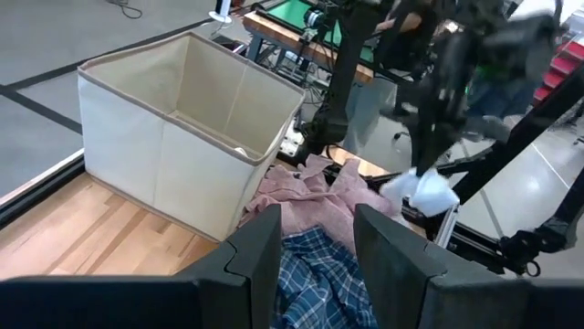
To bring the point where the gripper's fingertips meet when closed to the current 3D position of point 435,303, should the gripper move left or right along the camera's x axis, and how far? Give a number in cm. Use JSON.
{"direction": "right", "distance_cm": 1.8}

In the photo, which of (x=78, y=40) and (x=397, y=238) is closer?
(x=397, y=238)

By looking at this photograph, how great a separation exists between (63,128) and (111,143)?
1657 millimetres

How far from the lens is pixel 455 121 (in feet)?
1.310

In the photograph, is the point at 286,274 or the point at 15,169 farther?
the point at 15,169

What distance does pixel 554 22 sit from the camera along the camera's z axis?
13.44 inches

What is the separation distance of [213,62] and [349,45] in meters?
0.305

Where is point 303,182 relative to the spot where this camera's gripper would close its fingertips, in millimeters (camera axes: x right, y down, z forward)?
(10, 14, 536)

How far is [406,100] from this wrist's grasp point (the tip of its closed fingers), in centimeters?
36.3

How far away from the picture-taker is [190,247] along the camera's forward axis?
0.503 meters

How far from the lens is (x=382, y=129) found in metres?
3.300

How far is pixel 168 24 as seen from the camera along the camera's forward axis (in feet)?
10.862

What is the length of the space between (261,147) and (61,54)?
93.77 inches

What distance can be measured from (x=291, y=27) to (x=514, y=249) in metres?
1.507

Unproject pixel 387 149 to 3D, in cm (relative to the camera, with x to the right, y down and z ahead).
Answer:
(94.1, -17.7, 298.6)

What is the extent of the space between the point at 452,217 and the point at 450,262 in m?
0.745

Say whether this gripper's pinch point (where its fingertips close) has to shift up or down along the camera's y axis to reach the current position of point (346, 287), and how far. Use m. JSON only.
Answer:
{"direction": "down", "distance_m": 0.179}

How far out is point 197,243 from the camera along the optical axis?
1.680 ft

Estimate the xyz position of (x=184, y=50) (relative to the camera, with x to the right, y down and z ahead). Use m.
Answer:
(-0.243, -0.258, 0.653)

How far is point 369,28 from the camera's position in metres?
0.617

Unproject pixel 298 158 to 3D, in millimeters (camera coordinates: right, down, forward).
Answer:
(12, -22, 765)

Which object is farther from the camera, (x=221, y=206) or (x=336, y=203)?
(x=336, y=203)

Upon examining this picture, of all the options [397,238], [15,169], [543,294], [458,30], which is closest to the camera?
[543,294]

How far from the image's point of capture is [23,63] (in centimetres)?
198.6

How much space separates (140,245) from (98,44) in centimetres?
272.7

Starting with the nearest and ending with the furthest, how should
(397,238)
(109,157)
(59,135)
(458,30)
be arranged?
1. (397,238)
2. (458,30)
3. (109,157)
4. (59,135)

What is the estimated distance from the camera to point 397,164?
282.6 cm
